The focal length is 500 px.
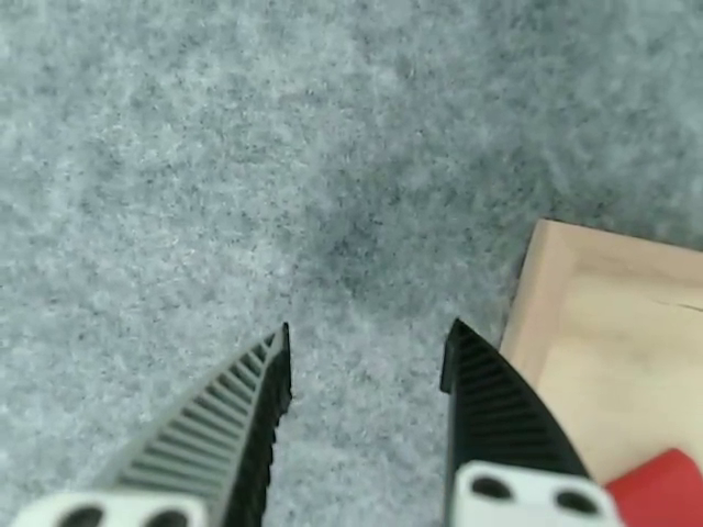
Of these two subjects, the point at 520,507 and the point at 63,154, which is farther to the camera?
the point at 63,154

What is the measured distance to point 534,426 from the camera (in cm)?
9.1

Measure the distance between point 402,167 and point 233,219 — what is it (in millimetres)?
46

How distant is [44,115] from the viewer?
126 mm

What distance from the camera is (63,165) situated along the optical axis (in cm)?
12.8

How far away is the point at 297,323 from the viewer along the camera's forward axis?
0.452ft

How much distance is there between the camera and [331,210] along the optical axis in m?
0.13

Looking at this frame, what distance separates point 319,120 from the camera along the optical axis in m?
0.13

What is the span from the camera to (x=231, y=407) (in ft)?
0.30

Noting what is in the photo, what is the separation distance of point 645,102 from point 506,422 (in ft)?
0.30

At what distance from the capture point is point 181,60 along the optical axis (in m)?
0.12

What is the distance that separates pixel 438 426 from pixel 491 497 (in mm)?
71

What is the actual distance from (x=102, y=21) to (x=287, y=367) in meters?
0.09

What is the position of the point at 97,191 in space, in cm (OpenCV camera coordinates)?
(-6.2, -1.7, 12.9)

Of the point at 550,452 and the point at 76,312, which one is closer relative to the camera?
the point at 550,452

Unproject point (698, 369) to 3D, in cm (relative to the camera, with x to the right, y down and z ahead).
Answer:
(9.9, 3.1, 13.8)

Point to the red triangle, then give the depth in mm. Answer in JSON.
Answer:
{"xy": [661, 483], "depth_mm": 136}

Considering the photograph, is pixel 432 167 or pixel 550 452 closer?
pixel 550 452
